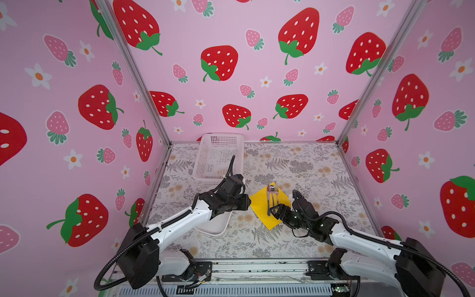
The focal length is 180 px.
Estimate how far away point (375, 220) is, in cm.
95.1
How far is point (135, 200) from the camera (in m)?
0.920
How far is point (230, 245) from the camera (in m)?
0.828
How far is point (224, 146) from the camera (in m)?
1.197
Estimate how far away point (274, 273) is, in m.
0.764
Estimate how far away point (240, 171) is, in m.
0.969
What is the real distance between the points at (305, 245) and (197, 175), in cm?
63.6
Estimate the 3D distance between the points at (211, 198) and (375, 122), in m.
0.920
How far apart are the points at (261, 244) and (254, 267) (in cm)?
9.9
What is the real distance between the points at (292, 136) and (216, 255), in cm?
87.0
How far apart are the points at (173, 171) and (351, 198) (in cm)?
102.7
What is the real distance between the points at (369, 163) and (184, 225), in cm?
99.2
